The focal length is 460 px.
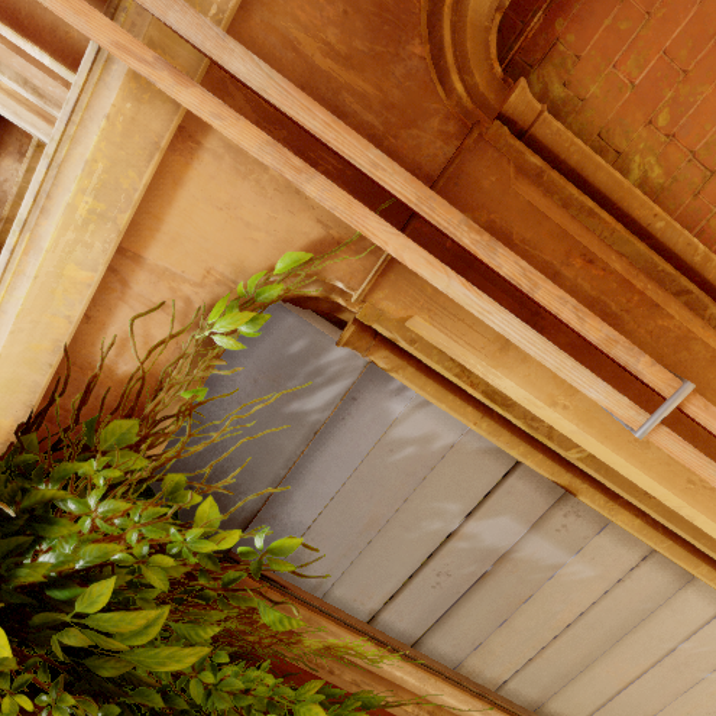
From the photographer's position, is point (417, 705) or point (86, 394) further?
point (417, 705)

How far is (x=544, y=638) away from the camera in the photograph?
2.33m

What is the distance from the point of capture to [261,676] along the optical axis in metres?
2.01

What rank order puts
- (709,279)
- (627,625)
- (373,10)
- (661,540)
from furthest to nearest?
(627,625), (661,540), (709,279), (373,10)

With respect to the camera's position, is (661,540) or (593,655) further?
(593,655)

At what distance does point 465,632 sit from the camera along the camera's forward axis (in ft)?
7.63

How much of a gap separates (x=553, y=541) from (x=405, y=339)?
49.8 inches

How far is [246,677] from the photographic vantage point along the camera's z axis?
1.99 metres

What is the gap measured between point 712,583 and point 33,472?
9.38 feet

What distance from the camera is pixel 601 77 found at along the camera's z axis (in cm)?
172

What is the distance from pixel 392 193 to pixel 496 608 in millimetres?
2059

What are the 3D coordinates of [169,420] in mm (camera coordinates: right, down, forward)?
(-734, 244, 1801)

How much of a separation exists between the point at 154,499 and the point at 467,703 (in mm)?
1946

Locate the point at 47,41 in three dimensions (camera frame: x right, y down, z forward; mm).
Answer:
(-898, -913, 1348)

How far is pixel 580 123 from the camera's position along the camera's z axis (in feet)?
5.82

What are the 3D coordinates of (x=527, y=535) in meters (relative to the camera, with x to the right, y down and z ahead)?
(0.78, 0.83, 2.13)

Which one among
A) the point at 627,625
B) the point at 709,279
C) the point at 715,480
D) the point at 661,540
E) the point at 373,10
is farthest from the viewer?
the point at 627,625

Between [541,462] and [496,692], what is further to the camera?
[496,692]

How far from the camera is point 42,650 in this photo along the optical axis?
188 cm

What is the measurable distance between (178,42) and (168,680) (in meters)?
2.33

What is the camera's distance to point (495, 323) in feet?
4.33

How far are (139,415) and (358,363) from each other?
82cm

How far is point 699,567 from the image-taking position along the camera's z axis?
2.05 metres
